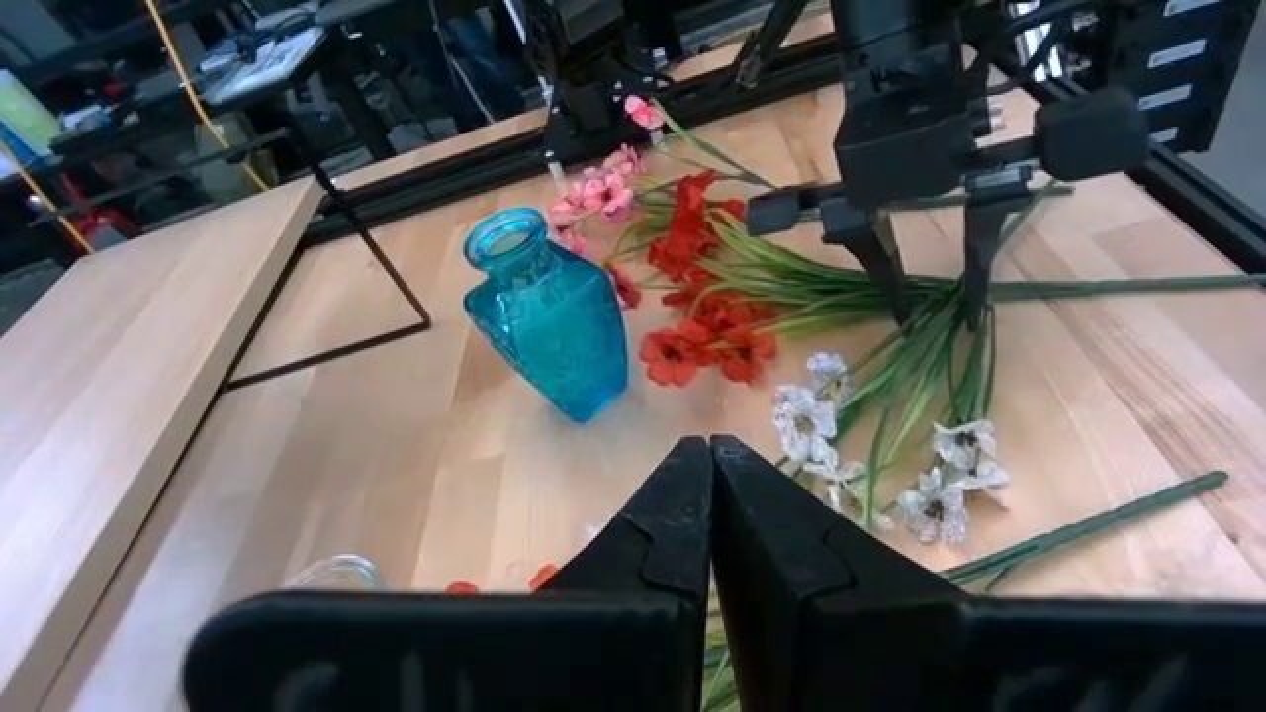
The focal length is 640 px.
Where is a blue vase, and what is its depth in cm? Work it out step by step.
Pixel: (542, 307)
Endpoints: (502, 356), (593, 265)
Size in the image = √((593 - 502)² + (356 - 265)²) = 129 px
True size ≈ 7.2 cm
Distance from the camera = focal length × true size / size in the image = 640 × 7.2 / 129 = 35.7 cm
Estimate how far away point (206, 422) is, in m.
0.54
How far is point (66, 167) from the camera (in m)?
1.84
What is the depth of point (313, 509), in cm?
42.6
